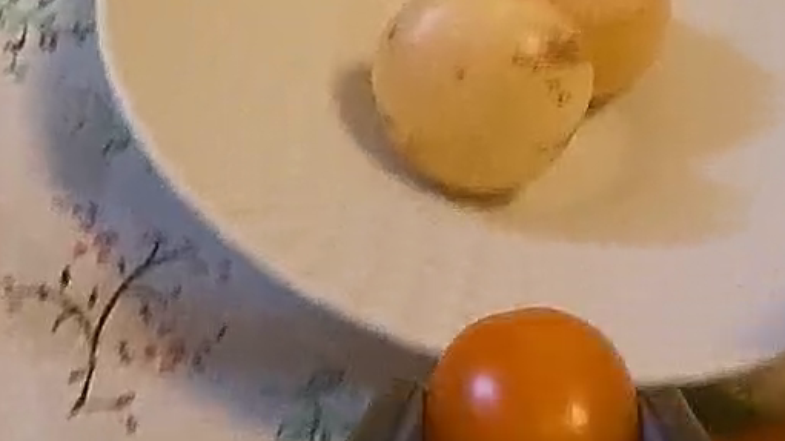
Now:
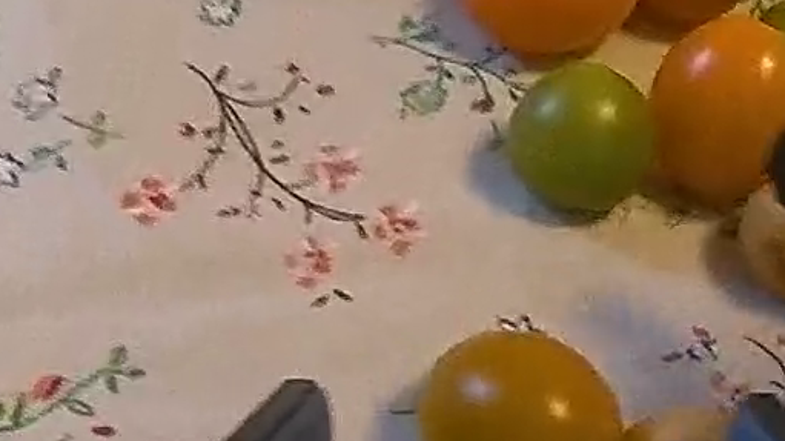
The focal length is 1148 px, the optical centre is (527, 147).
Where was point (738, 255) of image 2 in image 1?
out of view
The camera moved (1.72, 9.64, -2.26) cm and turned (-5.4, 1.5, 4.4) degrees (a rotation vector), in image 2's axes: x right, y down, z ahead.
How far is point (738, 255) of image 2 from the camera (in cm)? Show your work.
In image 1: out of view, so can't triangulate
Depth ≈ 22.1 cm
